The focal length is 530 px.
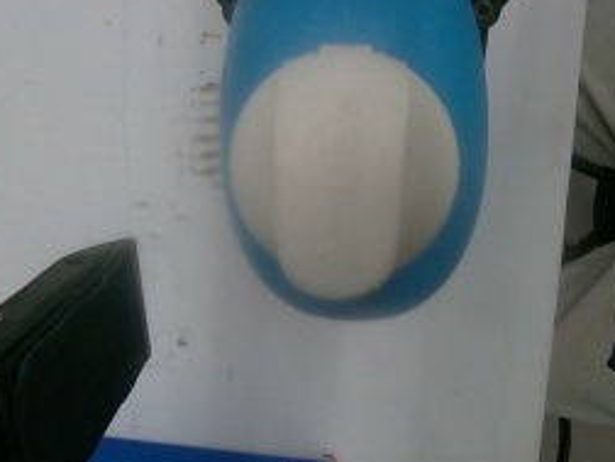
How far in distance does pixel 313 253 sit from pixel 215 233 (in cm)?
30.0

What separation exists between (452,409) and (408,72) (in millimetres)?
331

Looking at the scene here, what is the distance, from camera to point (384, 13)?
8.8 cm

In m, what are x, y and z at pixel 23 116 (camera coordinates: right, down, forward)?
(-0.202, -0.082, 0.386)

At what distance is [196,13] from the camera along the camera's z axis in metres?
0.360

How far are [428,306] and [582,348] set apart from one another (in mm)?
206

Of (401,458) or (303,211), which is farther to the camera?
(401,458)

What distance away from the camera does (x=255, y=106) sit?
0.264 feet

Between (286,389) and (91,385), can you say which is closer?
(91,385)

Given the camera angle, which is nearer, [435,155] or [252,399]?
[435,155]

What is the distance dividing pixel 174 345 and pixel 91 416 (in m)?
0.317

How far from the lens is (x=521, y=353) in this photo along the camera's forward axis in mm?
351

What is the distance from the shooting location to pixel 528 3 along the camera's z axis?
329mm

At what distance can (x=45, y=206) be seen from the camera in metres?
0.390

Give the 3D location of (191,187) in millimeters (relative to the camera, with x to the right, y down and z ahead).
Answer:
(-80, -30, 372)

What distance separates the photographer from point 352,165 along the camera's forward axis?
7.7cm

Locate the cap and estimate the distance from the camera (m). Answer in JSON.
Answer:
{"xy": [347, 182], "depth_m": 0.077}

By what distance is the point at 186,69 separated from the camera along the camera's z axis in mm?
365
